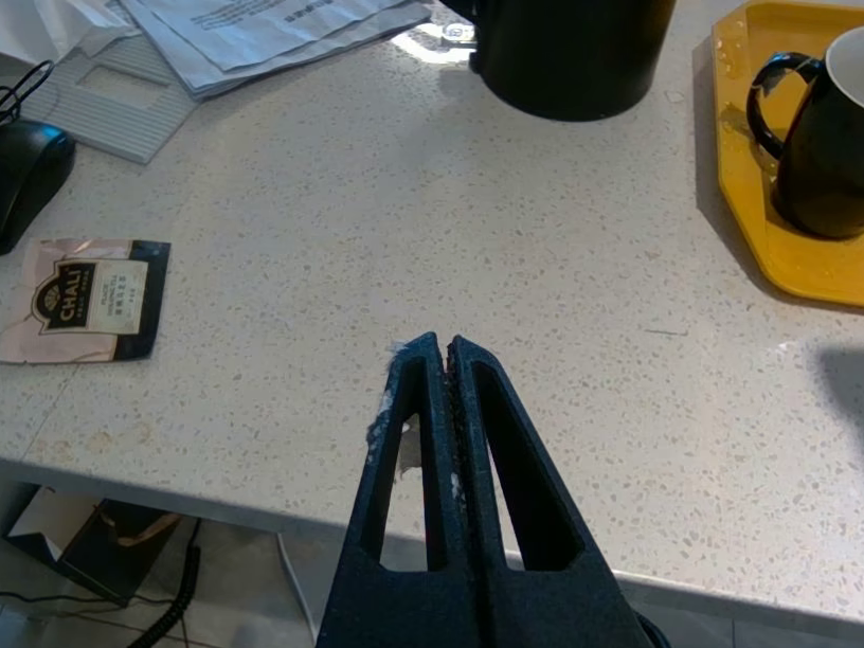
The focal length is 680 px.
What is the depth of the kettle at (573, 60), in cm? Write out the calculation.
Physical size ≈ 13.8 cm
Opposite edges: (469, 60), (657, 60)
Size in pixels = 657 - 469 = 188 px
Distance from the camera = focal length · physical size / size in pixels = 680 · 13.8 / 188 = 49.9 cm
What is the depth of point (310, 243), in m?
0.449
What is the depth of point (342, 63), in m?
0.546
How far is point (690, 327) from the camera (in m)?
0.407
